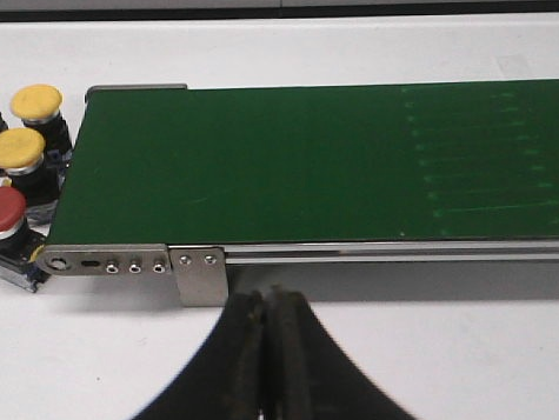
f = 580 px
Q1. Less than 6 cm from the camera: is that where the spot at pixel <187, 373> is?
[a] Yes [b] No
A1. [b] No

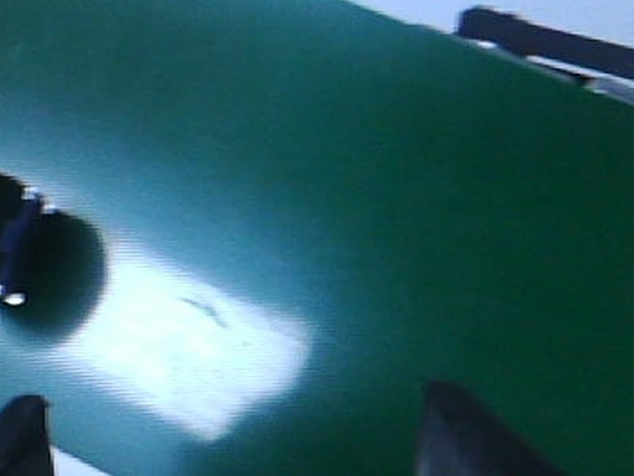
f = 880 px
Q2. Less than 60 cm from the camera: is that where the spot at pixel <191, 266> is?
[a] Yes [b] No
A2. [a] Yes

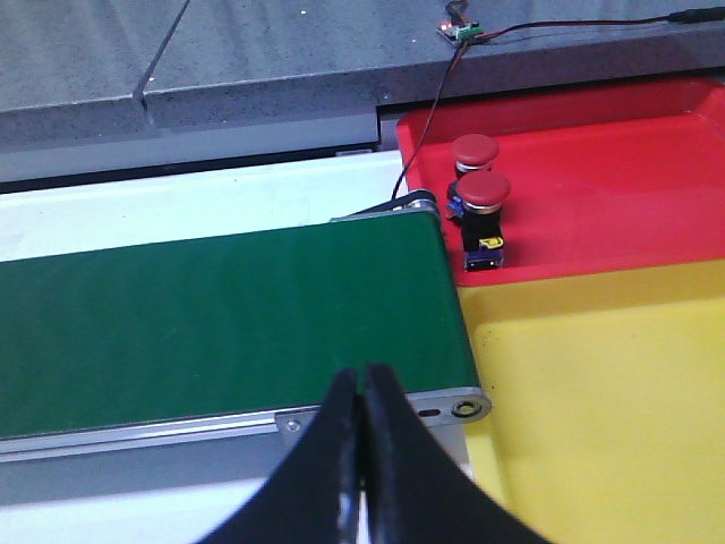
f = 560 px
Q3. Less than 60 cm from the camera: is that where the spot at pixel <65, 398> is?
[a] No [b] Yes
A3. [b] Yes

